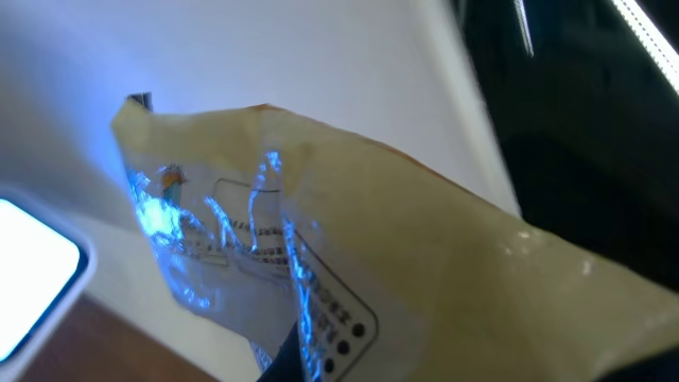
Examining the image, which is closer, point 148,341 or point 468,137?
point 468,137

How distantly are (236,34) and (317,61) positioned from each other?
0.06m

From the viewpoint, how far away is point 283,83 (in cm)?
24.3

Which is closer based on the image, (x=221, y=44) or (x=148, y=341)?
(x=221, y=44)

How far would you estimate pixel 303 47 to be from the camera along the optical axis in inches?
9.21

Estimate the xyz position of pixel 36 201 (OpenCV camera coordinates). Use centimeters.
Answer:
(-23.7, 0.9, 26.9)

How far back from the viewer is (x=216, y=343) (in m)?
0.39

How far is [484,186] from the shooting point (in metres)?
0.31

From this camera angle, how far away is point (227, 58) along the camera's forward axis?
9.16 inches

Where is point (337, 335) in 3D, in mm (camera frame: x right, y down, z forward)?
(0, 28, 65)

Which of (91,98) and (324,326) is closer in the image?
(324,326)

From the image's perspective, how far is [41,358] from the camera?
27.4 centimetres

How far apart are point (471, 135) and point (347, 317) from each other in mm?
250

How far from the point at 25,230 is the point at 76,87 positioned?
4.03 inches

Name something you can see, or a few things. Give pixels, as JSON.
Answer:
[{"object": "bag", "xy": [382, 233]}]

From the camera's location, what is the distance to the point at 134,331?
353 mm

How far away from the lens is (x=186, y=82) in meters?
0.24

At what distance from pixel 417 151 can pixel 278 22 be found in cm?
14.0
